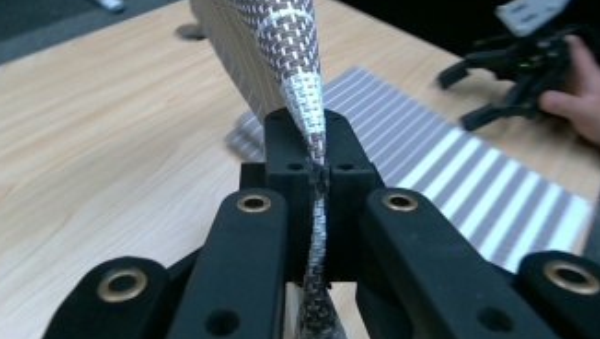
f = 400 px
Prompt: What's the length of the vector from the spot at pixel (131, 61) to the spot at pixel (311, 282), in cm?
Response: Close to 47.5 cm.

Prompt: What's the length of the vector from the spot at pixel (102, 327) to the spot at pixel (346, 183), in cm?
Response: Close to 5.4 cm.

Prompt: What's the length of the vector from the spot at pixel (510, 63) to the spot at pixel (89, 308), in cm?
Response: Close to 52.3 cm.

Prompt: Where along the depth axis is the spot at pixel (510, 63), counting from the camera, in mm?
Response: About 475 mm.

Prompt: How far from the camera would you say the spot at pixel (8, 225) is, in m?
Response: 0.314 m, roughly.

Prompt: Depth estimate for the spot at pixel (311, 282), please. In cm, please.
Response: About 9.3 cm.

